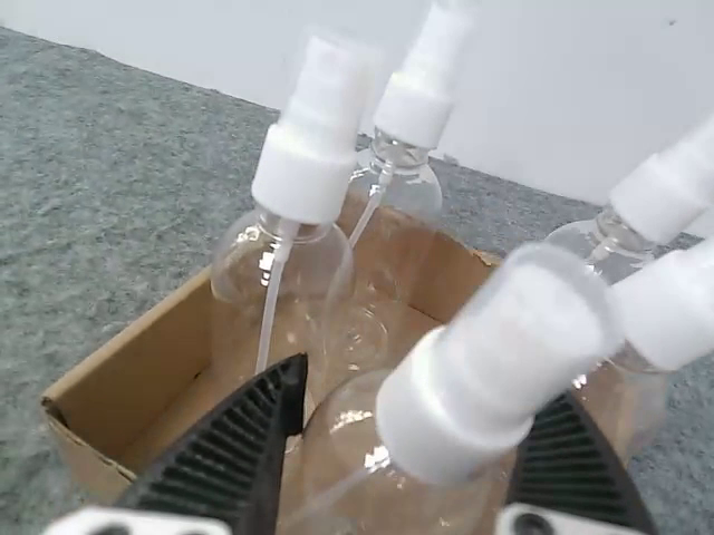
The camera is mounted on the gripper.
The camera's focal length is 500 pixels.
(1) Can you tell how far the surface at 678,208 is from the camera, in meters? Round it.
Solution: Approx. 0.14 meters.
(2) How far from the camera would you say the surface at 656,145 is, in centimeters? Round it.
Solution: Approx. 37 centimeters.
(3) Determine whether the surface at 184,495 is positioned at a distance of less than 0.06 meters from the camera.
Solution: No.
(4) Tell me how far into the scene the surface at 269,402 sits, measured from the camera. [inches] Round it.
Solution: Approx. 4 inches.
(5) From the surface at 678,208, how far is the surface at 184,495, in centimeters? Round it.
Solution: Approx. 14 centimeters.
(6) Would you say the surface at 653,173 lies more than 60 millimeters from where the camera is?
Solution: Yes.
